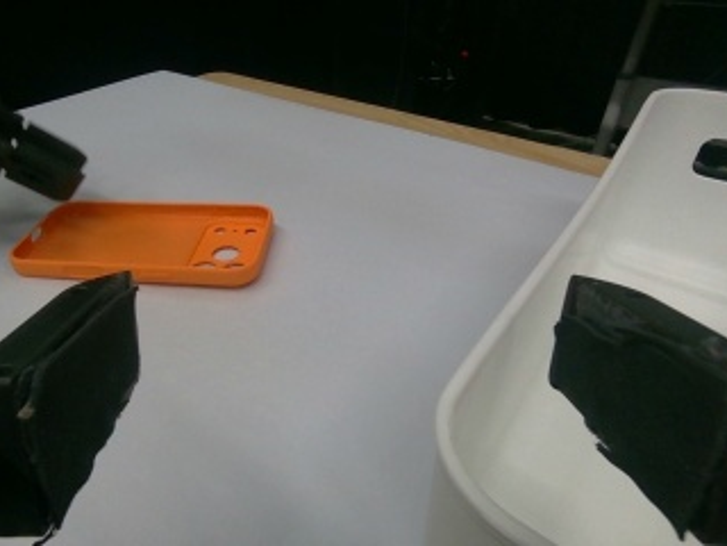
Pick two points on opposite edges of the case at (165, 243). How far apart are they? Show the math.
Physical span ≈ 15.6 cm
Edge pixels: (19, 241), (269, 246)
Apparent span = √((269 - 19)² + (246 - 241)²) = 250 px
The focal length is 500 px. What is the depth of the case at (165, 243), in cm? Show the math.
Distance = focal length · physical span / apparent span = 500 · 15.6 / 250 = 31.2 cm
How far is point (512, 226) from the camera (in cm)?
32.5
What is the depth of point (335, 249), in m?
0.307
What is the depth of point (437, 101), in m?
1.824
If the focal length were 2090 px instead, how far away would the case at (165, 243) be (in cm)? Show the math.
Distance = focal length · physical span / apparent span = 2090 · 15.6 / 250 = 130.4 cm
